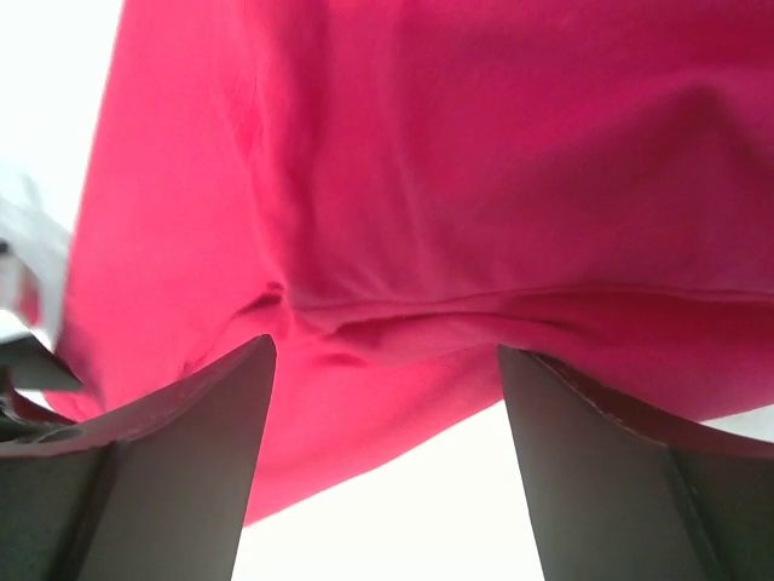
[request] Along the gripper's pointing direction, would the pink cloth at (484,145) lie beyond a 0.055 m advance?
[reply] No.
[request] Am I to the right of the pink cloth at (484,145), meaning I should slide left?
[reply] No.
